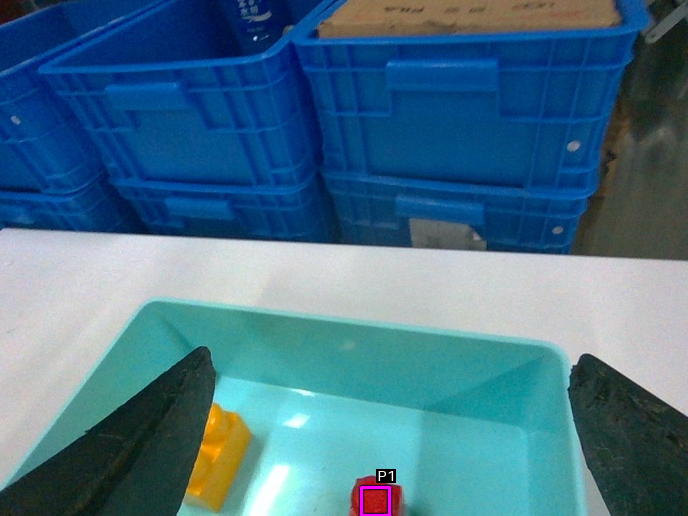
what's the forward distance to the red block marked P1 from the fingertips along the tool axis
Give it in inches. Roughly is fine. 3 inches
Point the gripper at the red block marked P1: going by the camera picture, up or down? down
